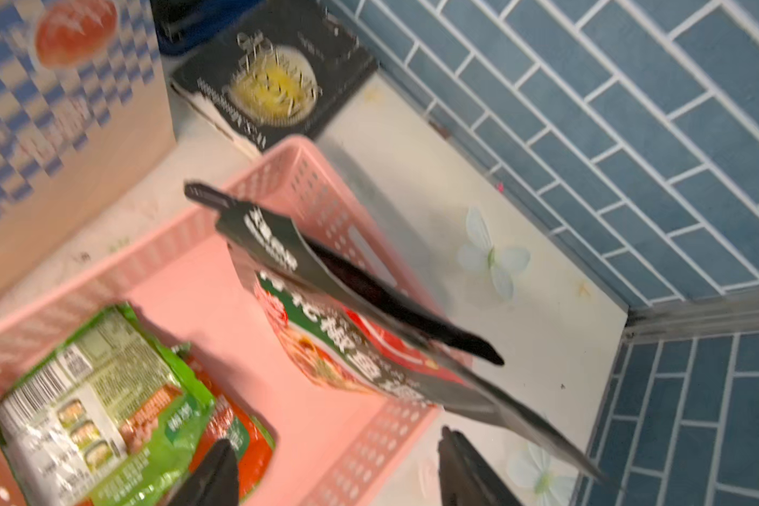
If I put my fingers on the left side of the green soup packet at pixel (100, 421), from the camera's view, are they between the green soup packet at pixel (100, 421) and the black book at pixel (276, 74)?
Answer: no
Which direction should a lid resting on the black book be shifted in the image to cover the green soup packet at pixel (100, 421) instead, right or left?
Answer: left
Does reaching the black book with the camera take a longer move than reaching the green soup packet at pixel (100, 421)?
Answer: yes
